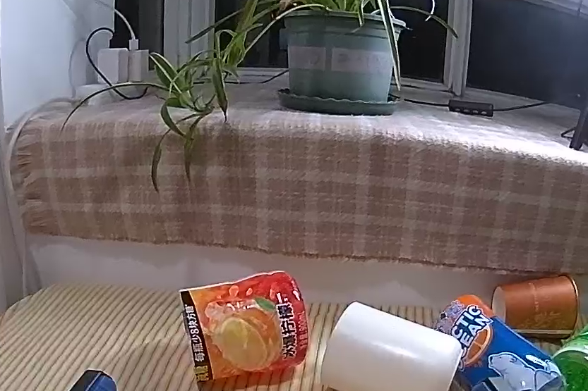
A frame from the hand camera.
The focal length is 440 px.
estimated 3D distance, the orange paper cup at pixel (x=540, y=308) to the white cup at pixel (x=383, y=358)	0.207 metres
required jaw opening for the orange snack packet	0.092 metres
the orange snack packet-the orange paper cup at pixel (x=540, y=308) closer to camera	The orange snack packet
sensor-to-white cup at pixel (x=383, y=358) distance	0.307 metres
